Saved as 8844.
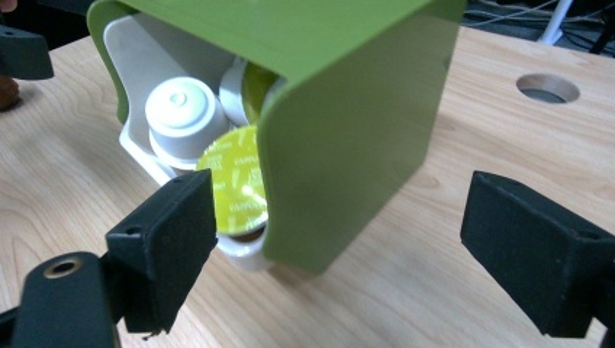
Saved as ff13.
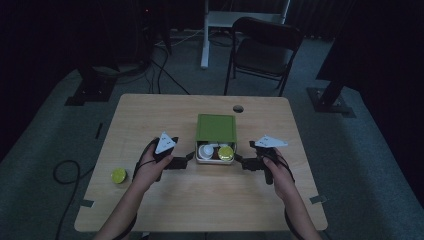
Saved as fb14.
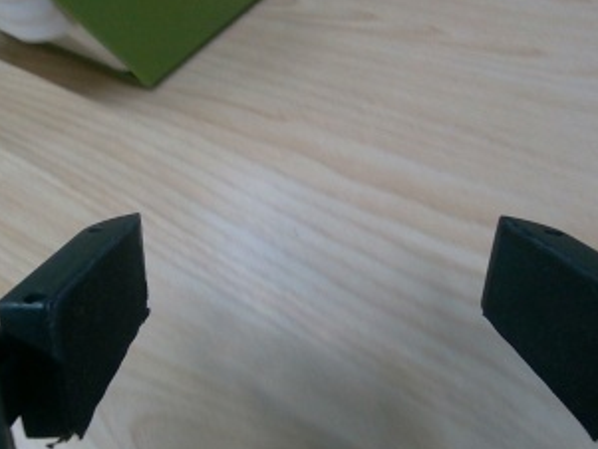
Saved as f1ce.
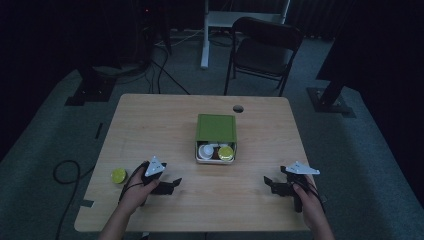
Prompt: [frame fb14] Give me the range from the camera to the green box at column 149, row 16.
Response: 184 mm.

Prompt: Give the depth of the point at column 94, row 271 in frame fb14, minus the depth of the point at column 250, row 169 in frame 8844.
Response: -69 mm.

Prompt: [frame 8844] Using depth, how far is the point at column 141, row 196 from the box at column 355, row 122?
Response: 186 mm.

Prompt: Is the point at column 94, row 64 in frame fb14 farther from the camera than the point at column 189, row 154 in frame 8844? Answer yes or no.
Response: Yes.

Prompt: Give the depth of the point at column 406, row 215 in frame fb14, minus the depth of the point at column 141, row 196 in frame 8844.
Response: -80 mm.

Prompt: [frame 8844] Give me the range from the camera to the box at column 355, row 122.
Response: 130 mm.

